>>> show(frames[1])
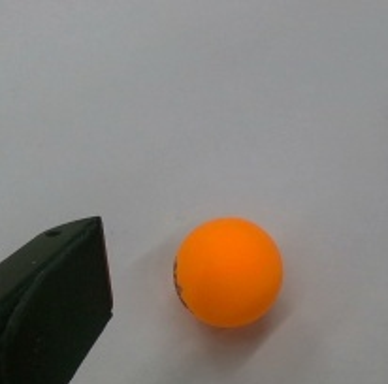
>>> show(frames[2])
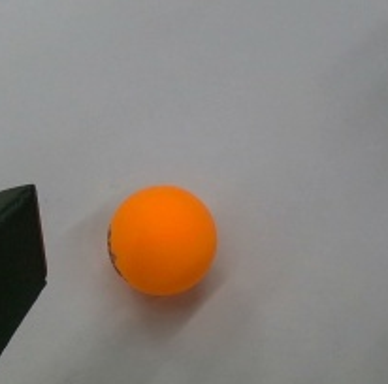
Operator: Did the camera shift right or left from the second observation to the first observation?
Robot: left
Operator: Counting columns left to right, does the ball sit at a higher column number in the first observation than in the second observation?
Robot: yes
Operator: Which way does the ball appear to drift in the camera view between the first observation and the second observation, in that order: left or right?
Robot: left
